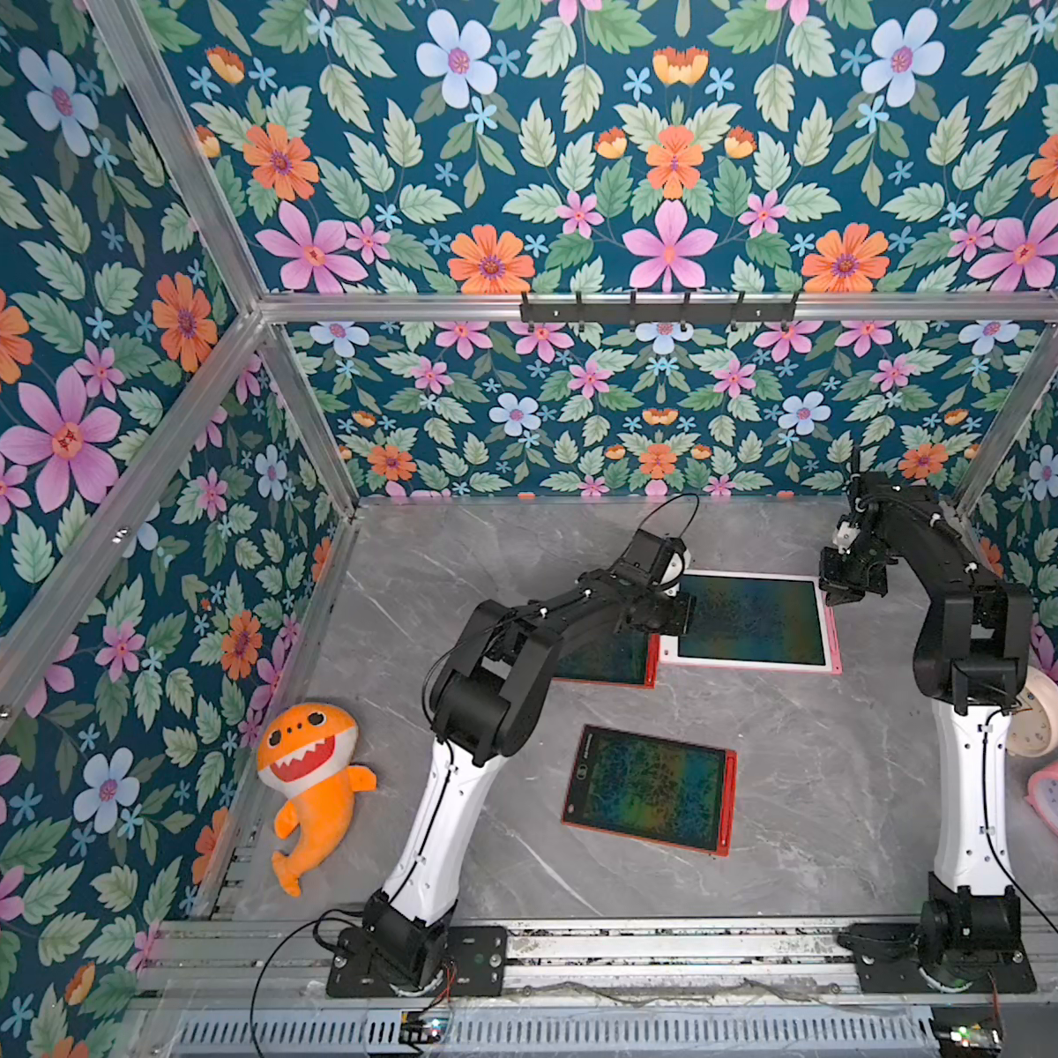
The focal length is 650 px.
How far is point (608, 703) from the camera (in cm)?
97.1
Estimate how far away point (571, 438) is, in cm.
116.0
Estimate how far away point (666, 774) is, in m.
0.90
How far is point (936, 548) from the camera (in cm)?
73.8
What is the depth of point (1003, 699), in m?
0.66
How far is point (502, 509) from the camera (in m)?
1.22
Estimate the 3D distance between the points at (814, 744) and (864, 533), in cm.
31.1
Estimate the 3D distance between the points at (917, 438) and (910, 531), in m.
0.47
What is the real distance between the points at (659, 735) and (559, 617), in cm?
35.6
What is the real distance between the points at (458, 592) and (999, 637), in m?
0.80
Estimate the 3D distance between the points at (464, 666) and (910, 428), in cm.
91.4
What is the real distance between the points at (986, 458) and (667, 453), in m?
0.57
